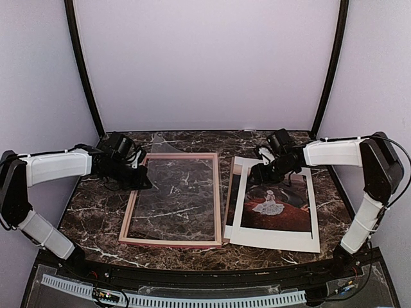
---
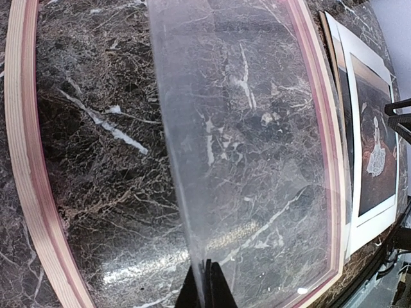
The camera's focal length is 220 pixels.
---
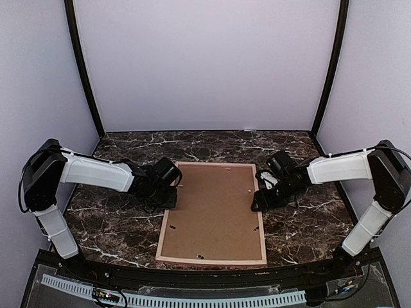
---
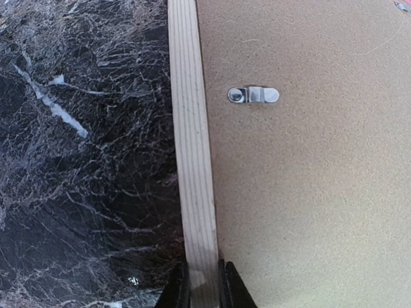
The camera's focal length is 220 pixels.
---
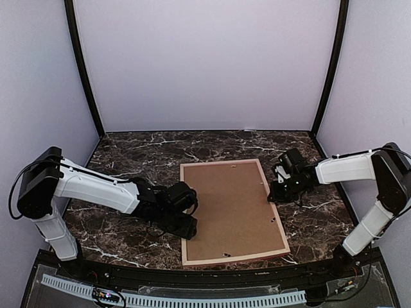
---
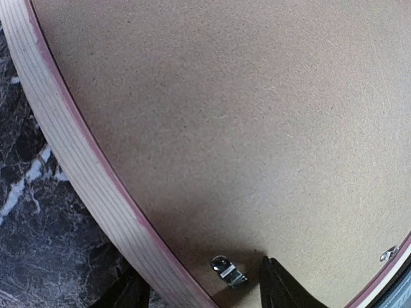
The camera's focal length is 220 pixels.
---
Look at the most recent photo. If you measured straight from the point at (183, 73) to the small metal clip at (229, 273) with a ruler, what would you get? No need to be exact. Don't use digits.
ninety-three millimetres
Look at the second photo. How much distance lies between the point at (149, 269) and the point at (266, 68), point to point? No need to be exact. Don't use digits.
two hundred twenty-seven millimetres
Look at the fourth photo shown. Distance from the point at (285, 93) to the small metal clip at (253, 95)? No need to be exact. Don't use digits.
eighteen millimetres
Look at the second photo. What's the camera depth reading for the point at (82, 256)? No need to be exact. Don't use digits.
one hundred forty-two millimetres
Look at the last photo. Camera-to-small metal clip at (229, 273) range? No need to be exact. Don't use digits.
ninety-five millimetres
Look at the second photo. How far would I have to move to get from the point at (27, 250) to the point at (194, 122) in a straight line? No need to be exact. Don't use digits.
one hundred seventy-five millimetres
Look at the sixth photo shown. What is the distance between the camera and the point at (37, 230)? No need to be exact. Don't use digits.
eighty-four millimetres
